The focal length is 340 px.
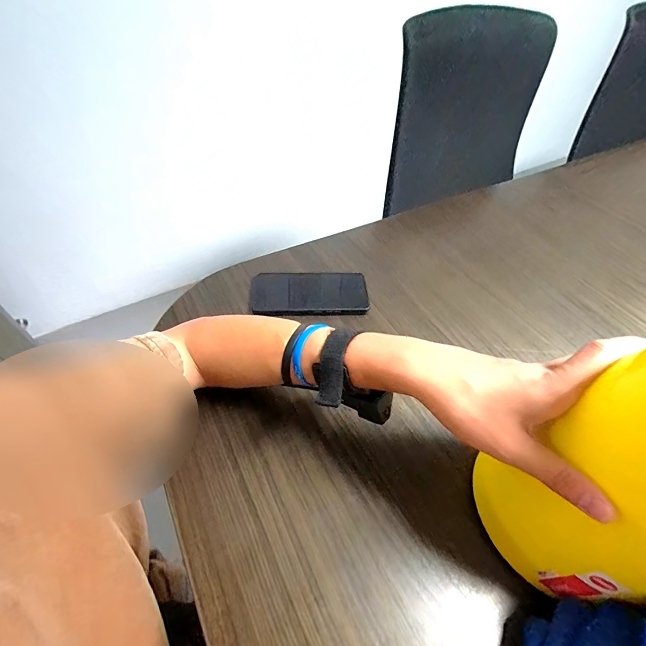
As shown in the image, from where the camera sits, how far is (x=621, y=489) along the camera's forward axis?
206 millimetres

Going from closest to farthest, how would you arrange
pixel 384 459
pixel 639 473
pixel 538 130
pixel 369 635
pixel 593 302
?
pixel 639 473, pixel 369 635, pixel 384 459, pixel 593 302, pixel 538 130

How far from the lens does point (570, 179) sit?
75.8 centimetres

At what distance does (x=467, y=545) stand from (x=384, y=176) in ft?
2.05

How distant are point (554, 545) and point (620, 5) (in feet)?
4.12

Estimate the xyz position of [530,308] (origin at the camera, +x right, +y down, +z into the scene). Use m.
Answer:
(0.317, -0.022, 0.521)

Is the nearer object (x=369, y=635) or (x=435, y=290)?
(x=369, y=635)

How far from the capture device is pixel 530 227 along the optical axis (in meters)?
0.61

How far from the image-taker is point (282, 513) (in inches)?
12.79

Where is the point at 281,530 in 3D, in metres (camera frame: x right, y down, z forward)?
(-0.038, 0.192, 0.316)

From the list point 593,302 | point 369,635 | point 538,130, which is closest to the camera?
point 369,635

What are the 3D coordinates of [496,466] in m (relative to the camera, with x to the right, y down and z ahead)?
(0.161, 0.133, 0.317)

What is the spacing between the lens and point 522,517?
273 mm

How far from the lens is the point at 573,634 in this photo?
0.25 meters

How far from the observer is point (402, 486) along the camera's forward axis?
34.3 centimetres

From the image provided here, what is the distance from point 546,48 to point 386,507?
933mm

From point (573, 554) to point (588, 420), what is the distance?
0.326 ft

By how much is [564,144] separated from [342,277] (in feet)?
3.38

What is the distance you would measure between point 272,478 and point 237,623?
0.11 metres

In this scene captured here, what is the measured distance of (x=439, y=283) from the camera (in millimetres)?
539

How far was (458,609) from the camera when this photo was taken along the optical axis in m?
0.28

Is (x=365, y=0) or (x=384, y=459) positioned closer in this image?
(x=384, y=459)

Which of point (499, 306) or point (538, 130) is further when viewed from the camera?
point (538, 130)
